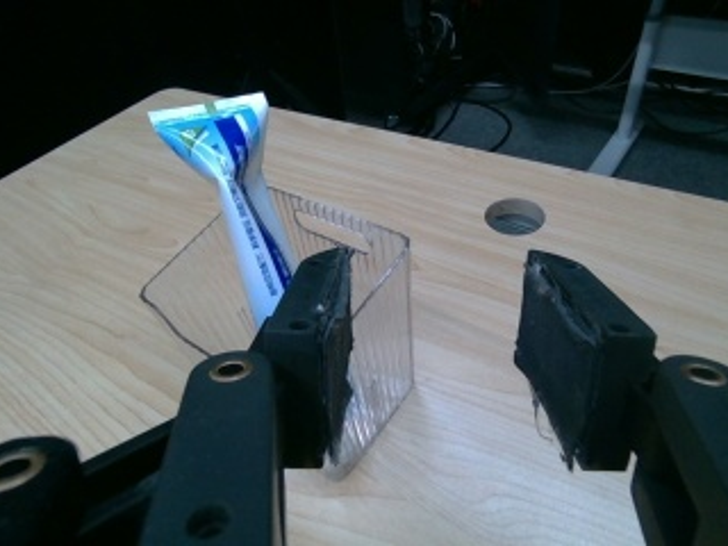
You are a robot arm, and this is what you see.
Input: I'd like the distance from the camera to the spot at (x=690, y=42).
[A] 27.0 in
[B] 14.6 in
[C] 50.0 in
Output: [C] 50.0 in
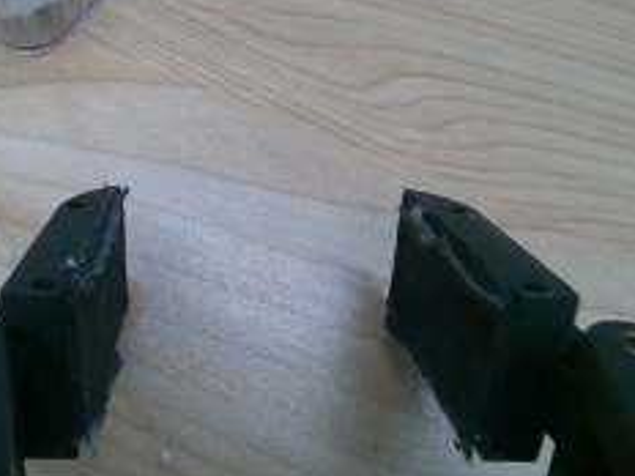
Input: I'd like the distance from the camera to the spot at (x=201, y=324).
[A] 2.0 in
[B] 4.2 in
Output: [B] 4.2 in
